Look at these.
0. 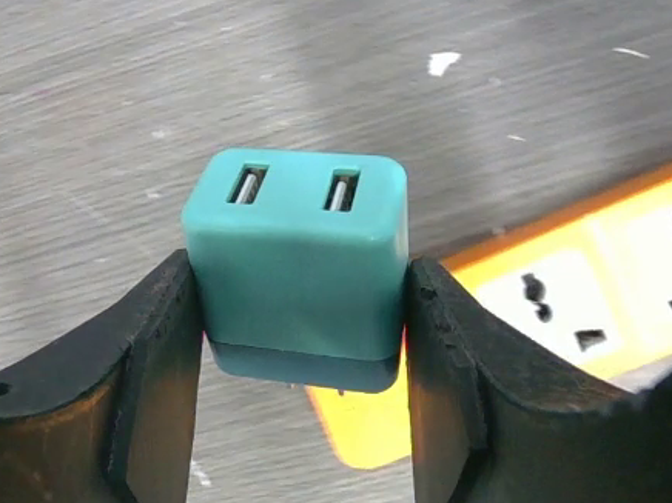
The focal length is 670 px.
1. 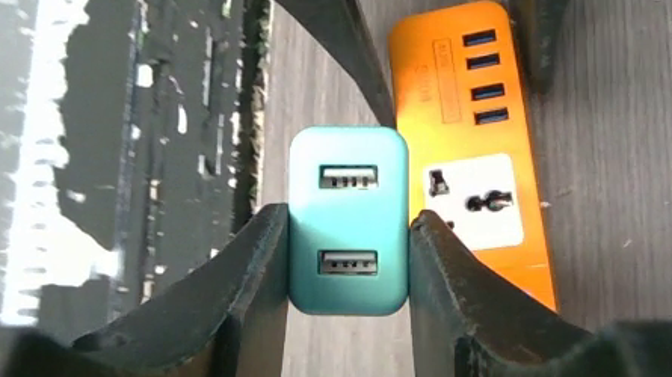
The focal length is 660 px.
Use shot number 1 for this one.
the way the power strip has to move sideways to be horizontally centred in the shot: left.
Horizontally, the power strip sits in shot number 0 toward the right.
